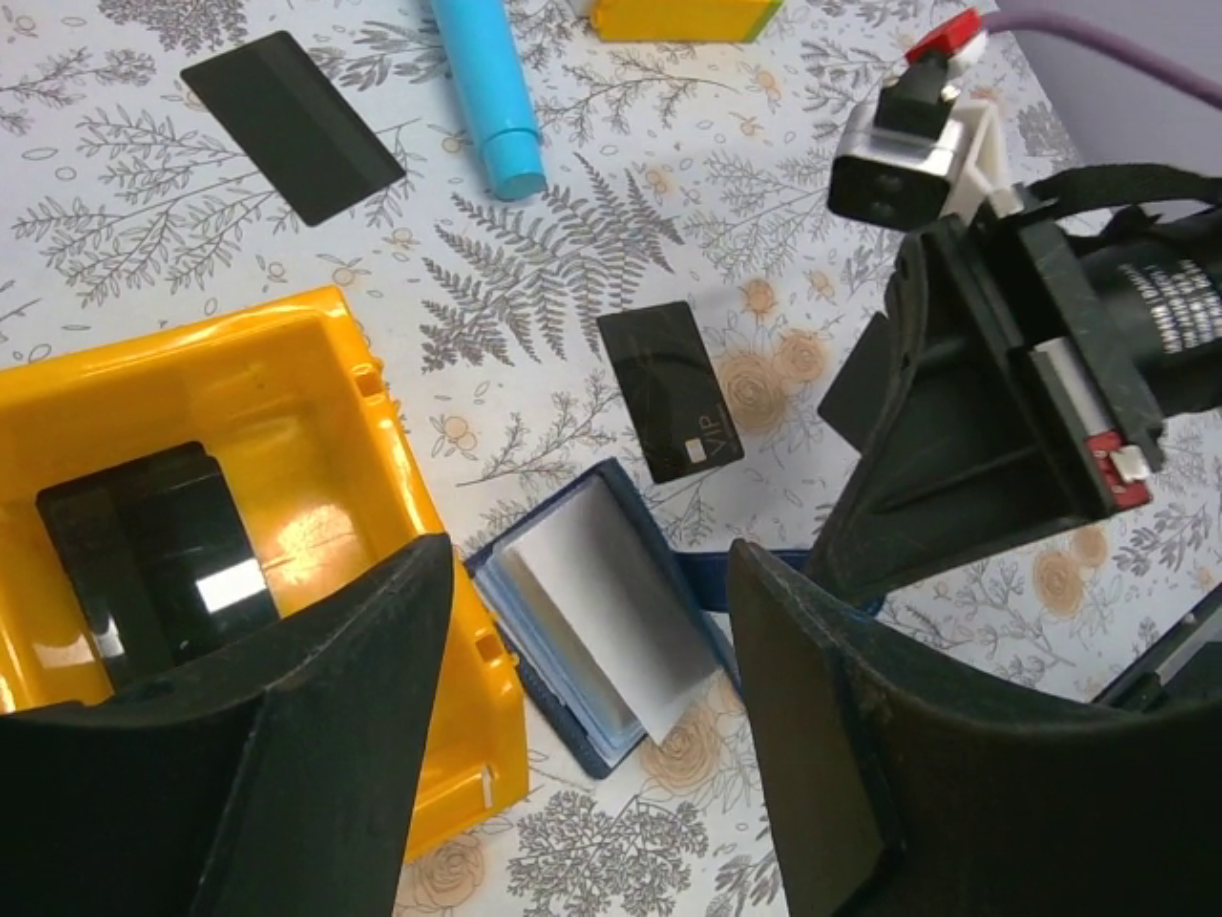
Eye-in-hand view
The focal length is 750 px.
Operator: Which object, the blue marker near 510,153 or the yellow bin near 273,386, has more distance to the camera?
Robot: It would be the blue marker.
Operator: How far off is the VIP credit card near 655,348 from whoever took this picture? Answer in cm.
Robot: The camera is 36.6 centimetres from the VIP credit card near 655,348.
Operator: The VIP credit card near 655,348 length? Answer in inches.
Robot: About 3.3 inches.
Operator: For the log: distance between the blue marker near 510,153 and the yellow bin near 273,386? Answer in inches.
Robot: They're about 6.0 inches apart.
